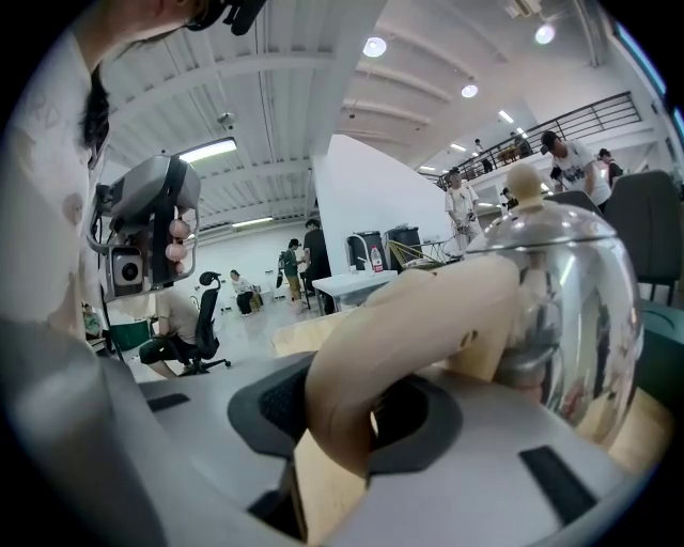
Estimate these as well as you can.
For the spot at pixel x=330, y=169 and the spot at pixel x=391, y=152, which is farther from the camera? Tell me briefly.
Answer:
That's the spot at pixel x=391, y=152.
Is the spot at pixel x=238, y=250 less than 27 ft from the camera?
Answer:
yes
farther from camera: the spot at pixel x=262, y=276 or the spot at pixel x=389, y=235? Tell me briefly.
Answer:
I'd go with the spot at pixel x=262, y=276.
distance from camera to the spot at pixel x=343, y=153 in feet? Tell me briefly.
Answer:
Around 9 ft.
If I drew a straight line from the spot at pixel x=391, y=152 to the spot at pixel x=262, y=276, how long would it be in feet? Tell me briefly.
Answer:
Roughly 22 ft in a straight line.
